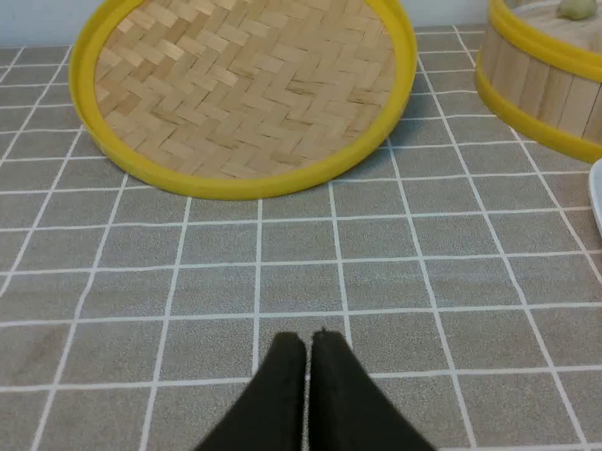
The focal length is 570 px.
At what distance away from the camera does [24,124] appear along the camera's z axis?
1.494ft

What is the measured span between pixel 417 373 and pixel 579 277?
0.384 ft

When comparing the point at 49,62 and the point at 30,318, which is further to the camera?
the point at 49,62

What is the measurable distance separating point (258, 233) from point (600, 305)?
19.5 cm

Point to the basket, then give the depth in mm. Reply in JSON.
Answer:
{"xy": [557, 101], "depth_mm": 394}

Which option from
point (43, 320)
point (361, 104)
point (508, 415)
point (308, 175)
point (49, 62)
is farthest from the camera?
point (49, 62)

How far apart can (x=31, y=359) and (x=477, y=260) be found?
247 mm

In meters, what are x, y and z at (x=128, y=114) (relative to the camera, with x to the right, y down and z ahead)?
(-0.129, -0.083, 0.424)

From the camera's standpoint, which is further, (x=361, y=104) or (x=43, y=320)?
(x=361, y=104)

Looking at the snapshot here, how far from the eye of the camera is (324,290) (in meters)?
0.315

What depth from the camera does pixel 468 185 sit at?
384 mm

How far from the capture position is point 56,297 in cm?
31.4

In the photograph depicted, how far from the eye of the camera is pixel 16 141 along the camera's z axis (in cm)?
43.6

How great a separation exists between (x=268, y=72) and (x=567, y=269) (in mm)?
269

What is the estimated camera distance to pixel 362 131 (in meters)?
0.404

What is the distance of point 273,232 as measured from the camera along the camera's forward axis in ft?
1.154

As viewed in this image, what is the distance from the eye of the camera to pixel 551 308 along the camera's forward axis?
0.303 m

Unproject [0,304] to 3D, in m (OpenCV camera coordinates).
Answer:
(-0.165, 0.044, 0.311)
